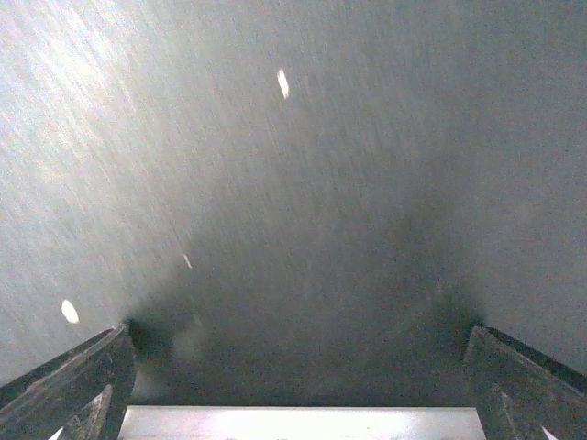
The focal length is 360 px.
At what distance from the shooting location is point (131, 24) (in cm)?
6.9

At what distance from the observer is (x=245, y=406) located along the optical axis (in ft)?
0.344

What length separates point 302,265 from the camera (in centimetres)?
8.7

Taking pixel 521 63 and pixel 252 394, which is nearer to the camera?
pixel 521 63

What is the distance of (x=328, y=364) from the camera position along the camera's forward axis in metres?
0.098

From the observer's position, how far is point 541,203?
0.261 ft

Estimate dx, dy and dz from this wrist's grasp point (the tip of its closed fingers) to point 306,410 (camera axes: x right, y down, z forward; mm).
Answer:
(2, 21, 8)

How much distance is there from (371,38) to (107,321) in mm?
94

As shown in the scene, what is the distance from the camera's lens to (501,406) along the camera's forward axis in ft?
0.262

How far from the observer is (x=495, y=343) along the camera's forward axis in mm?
80

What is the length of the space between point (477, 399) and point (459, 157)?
0.197 feet

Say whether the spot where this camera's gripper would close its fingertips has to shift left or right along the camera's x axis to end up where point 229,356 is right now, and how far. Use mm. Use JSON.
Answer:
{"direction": "left", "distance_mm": 19}

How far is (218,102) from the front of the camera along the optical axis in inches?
2.90

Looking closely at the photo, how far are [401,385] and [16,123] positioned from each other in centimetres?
11.5

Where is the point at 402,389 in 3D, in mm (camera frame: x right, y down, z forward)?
(32, 47, 100)

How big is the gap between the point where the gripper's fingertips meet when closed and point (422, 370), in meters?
0.035

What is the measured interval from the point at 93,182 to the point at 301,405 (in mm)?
82

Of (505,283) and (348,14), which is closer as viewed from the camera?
(348,14)

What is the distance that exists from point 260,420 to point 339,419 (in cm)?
2.3

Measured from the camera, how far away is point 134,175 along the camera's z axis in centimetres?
8.0

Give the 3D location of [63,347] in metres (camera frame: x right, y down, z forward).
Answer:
(-0.063, 0.035, 0.099)

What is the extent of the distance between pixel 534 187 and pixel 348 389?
0.070 metres

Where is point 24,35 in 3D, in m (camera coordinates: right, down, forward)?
(-0.052, -0.037, 0.070)

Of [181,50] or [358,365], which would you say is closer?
[181,50]

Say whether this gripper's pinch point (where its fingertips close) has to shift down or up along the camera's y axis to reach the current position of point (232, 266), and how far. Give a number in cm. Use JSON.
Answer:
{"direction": "up", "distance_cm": 2.2}
